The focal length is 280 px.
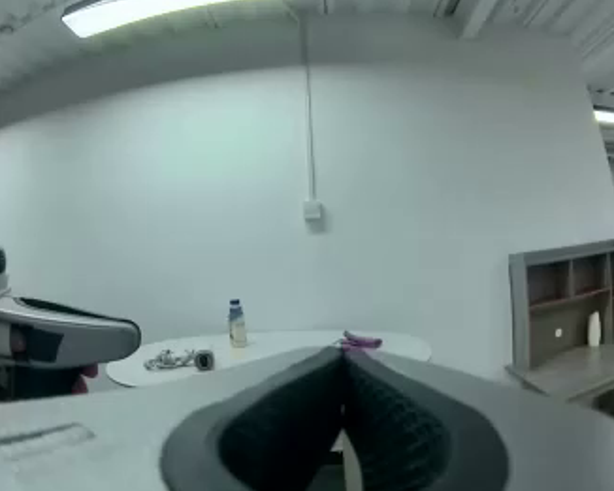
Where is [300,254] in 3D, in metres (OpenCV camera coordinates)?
(-0.034, 0.048, 1.428)

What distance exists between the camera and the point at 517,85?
1325 millimetres

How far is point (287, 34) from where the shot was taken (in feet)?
4.810

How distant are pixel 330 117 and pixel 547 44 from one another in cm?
176.7

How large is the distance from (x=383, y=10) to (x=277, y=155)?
1.195 meters

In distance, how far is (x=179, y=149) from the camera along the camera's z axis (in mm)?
1522

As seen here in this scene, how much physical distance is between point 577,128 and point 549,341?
4.581 ft

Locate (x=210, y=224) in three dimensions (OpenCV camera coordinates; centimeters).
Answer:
(-51.2, -10.2, 148.3)

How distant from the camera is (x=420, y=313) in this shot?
1.363m

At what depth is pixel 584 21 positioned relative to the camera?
3.629ft

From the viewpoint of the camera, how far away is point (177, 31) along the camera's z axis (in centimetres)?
154.0

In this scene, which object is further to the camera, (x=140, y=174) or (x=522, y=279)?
(x=140, y=174)

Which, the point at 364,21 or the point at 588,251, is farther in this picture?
the point at 364,21

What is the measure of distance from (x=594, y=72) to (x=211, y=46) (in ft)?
11.230

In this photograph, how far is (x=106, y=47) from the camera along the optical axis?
1.601 metres

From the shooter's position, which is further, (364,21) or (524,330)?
(364,21)

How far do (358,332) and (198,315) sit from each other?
0.830 meters

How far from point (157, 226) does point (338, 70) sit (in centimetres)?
135.1

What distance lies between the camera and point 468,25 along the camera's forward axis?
4.064 ft

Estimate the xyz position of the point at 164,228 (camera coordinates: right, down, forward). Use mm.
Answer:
(-789, -80, 1524)

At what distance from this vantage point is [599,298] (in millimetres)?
1183
